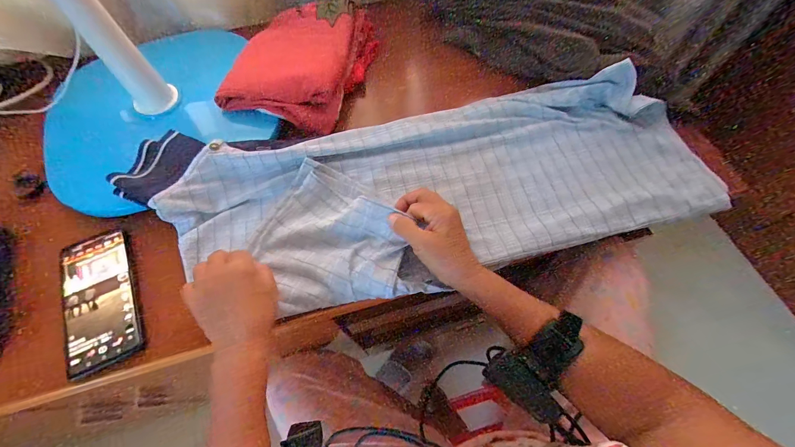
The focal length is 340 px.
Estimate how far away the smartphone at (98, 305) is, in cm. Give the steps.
Edge pixels: (86, 240), (108, 366)
Actual size across the line of sight ≈ 14.5 cm
Apparent size = √((108 − 86)² + (366 − 240)²) = 128 px
Depth = focal length × actual size ÷ apparent size = 340 × 14.5 ÷ 128 = 38.5 cm
